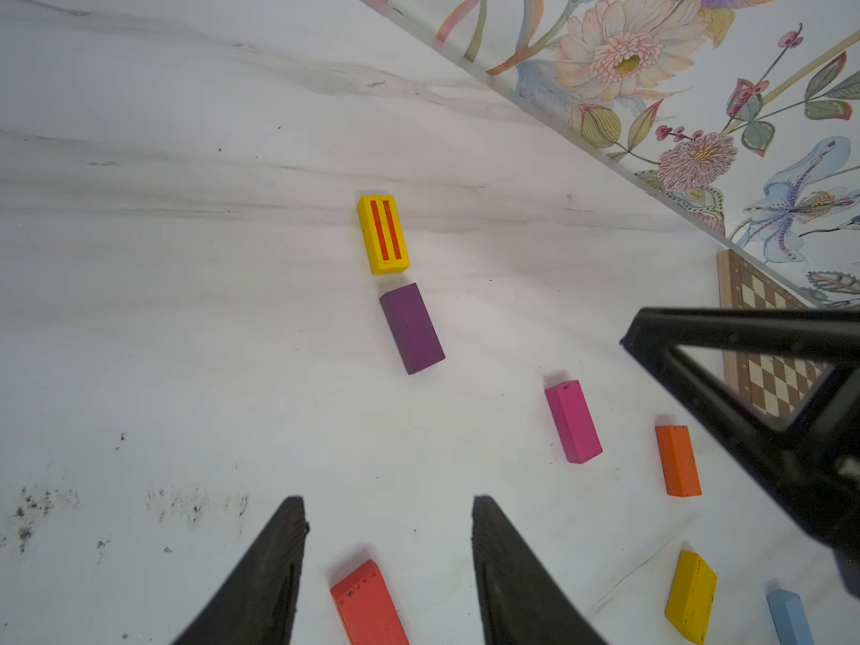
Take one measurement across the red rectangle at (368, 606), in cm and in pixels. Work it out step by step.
True size ≈ 3.1 cm
Endpoints: (340, 618), (391, 598)
Apparent size = √((391 − 340)² + (618 − 598)²) = 55 px
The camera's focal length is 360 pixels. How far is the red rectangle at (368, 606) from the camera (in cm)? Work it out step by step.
Distance = focal length × true size ÷ apparent size = 360 × 3.1 ÷ 55 = 20.3 cm
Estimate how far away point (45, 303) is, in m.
0.199
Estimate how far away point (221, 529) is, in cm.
20.5
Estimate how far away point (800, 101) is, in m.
0.397
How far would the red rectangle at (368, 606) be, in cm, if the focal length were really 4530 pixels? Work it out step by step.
Distance = focal length × true size ÷ apparent size = 4530 × 3.1 ÷ 55 = 255.3 cm
